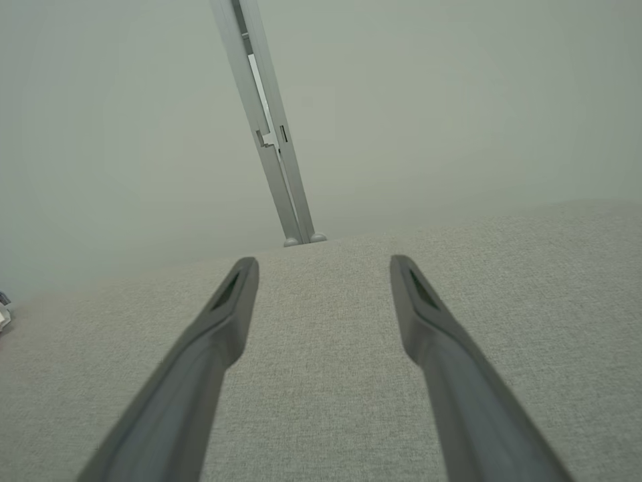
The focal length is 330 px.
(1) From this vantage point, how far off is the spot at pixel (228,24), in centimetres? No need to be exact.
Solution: The camera sees the spot at pixel (228,24) at a depth of 61 centimetres.
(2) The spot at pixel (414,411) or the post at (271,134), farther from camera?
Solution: Between the spot at pixel (414,411) and the post at (271,134), the object deeper in the scene is the post at (271,134).
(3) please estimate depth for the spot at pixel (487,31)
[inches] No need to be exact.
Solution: Measured from the camera, the spot at pixel (487,31) is 23 inches away.
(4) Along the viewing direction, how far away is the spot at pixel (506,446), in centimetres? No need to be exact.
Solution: The camera is separated from the spot at pixel (506,446) by 6 centimetres.
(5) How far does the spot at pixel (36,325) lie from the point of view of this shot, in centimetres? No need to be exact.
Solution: The camera sees the spot at pixel (36,325) at a depth of 44 centimetres.
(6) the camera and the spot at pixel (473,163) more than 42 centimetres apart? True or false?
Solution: true
